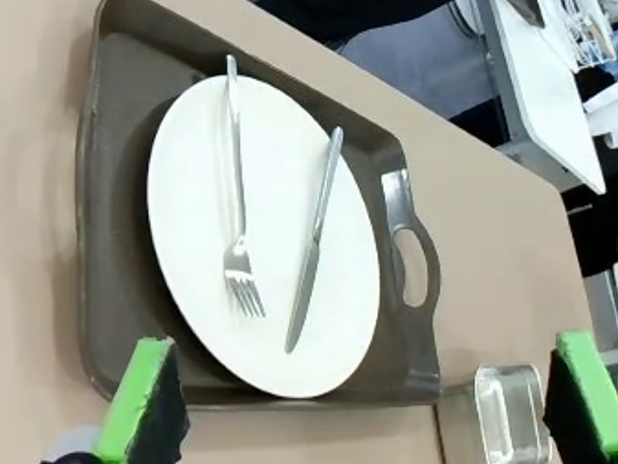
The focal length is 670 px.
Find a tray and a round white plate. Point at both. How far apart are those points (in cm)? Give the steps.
Tray: pixel (147, 55), depth ≈ 47.5 cm
Round white plate: pixel (286, 143), depth ≈ 56.2 cm
Gap across the image ≈ 11.5 cm
Depth gap = 56.2 − 47.5 = 8.7 cm
Straight-line distance = √(gap across the image² + depth gap²) = √(11.5² + 8.7²) = 14.4 cm
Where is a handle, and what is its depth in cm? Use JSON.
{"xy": [334, 138], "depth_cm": 60.3}
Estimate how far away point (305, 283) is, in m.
0.519
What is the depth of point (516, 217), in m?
1.015
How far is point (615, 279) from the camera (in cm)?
196.9
